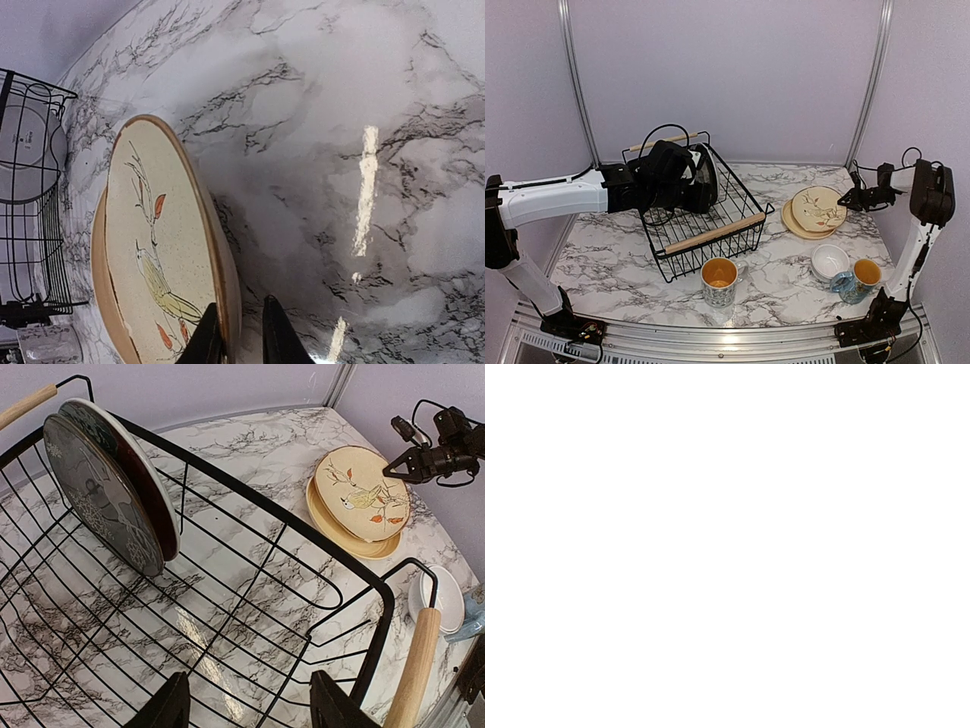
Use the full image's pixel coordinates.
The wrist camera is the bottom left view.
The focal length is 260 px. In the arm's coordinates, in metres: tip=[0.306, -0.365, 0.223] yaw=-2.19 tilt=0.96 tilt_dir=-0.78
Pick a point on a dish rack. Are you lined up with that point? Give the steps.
Dish rack: pixel (413, 667)
Spot straight below the gripper: (213, 685)
Offset right in the picture ≈ 0.108 m
Offset up in the picture ≈ -0.002 m
Picture right, in the arm's axes = (cos(yaw), sin(yaw)) = (cos(-2.19), sin(-2.19)) = (-0.580, -0.814)
Picture up, in the arm's axes = (-sin(yaw), cos(yaw)) = (0.814, -0.580)
Move = offset right × picture right + offset up × picture up = 0.108 × (-0.580, -0.814) + (-0.002) × (0.814, -0.580) = (-0.064, -0.087) m
Goal = tip + move = (0.306, -0.365) + (-0.064, -0.087) = (0.242, -0.452) m
Distance to move = √((-0.064)² + (-0.087)²) = 0.108 m
Lined up (within 0.02 m)? 0.108 ≥ 0.02, so no
